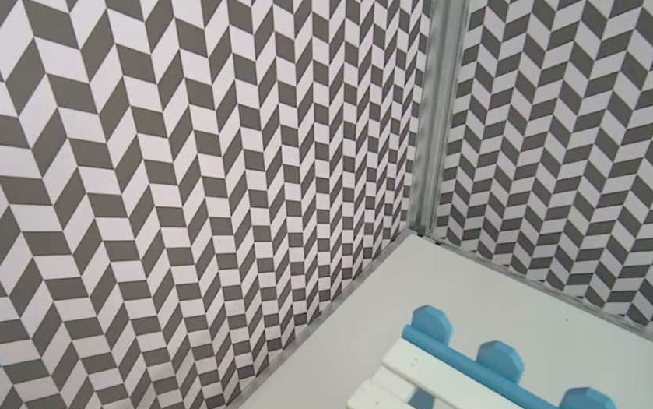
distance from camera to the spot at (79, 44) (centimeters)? Around 30.4 cm.
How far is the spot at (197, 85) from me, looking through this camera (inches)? It's about 15.7 in away.
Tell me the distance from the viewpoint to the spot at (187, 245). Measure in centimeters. Roughly 45.1 cm from the viewpoint.
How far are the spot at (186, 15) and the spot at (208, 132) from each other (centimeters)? My estimate is 9.1 cm.
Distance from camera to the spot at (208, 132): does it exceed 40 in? No
